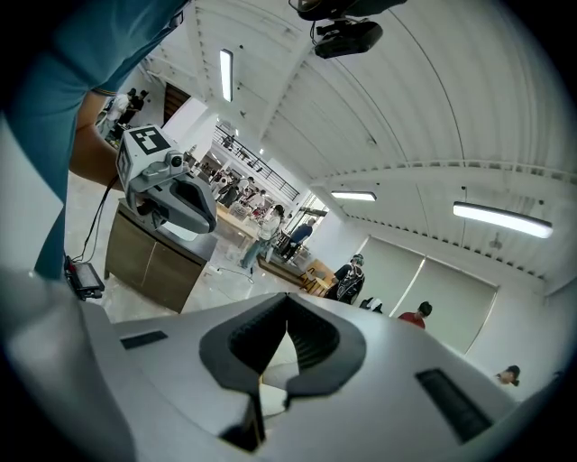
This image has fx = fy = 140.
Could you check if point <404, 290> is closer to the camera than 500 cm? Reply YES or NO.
YES

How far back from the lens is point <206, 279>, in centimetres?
approx. 170.5 cm

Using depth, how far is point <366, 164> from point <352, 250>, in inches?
approx. 103.4 in

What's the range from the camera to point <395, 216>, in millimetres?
approx. 2635 mm

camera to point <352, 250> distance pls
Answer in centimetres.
approx. 386.2 cm

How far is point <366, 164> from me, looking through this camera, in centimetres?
approx. 199.2 cm

